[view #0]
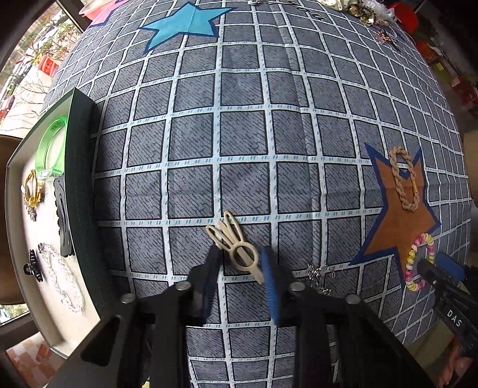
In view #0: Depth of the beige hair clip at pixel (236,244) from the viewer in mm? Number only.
126

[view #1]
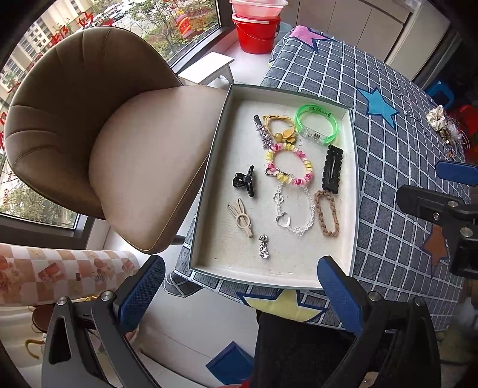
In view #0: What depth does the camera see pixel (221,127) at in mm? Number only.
131

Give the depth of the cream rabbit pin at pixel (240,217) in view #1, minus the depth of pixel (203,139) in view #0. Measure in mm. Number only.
119

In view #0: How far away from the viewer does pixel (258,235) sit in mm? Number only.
129

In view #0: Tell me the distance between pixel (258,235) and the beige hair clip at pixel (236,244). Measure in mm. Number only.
17

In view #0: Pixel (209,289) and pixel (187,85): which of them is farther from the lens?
pixel (187,85)

